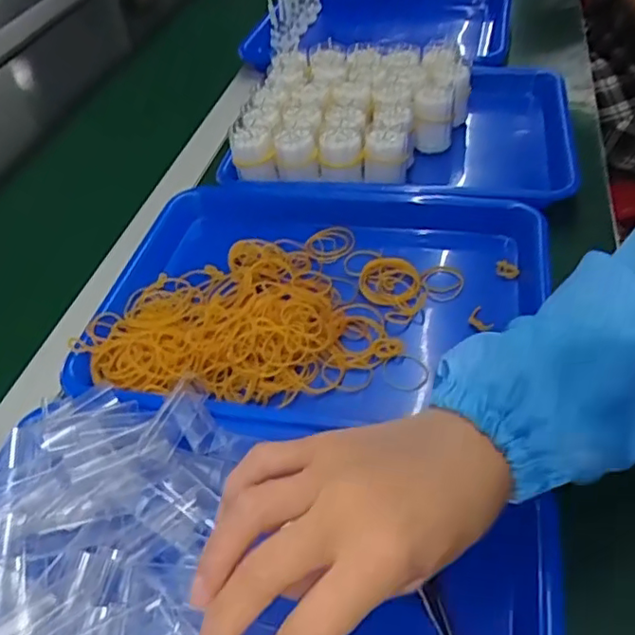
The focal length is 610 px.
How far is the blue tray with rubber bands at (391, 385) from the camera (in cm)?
49.4
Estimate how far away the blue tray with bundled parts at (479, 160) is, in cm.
64.9
